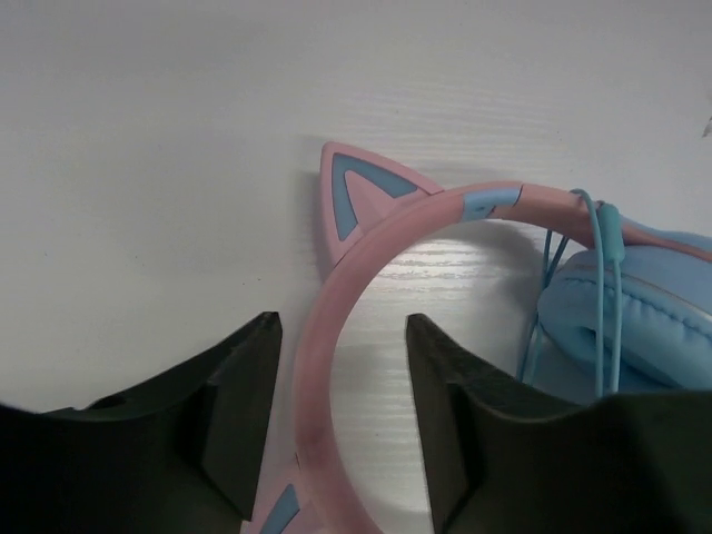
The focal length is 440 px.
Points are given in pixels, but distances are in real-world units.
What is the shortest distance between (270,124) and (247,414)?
138 millimetres

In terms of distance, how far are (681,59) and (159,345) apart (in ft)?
0.995

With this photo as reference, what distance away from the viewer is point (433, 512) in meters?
0.107

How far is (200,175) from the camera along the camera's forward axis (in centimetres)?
19.2

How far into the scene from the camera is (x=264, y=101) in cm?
20.1

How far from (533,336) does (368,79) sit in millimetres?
145

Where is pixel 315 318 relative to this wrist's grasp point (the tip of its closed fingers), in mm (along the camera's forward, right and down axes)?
(9, -10, 0)

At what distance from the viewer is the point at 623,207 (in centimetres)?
21.8

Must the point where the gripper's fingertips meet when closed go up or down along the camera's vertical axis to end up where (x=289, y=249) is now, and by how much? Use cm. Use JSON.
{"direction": "up", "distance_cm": 2.7}

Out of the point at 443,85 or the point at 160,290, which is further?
the point at 443,85

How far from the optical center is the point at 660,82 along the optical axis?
9.13 inches

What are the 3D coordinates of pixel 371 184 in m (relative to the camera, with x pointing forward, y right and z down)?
(0.165, 0.004, -0.034)

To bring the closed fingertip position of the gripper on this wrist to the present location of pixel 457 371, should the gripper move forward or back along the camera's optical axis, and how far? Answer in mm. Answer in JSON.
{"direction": "back", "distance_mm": 56}

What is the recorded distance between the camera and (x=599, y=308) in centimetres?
15.1

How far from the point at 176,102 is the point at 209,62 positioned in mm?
25

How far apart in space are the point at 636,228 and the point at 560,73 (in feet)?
0.360

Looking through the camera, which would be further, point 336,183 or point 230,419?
point 336,183

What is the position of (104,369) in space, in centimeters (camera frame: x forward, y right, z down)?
(17.5, -10.4, 3.9)

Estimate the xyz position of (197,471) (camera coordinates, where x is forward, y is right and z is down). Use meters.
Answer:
(0.079, -0.029, 0.036)

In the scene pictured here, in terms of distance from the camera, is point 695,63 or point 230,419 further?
point 695,63

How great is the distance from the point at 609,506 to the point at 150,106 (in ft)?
0.708

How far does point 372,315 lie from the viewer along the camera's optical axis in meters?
0.193

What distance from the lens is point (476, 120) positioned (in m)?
0.214

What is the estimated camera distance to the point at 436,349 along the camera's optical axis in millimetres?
108

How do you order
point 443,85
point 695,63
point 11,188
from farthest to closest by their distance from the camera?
point 695,63 → point 443,85 → point 11,188

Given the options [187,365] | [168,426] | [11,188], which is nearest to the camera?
[168,426]

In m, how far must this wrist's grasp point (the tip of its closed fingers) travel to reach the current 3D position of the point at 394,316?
0.050
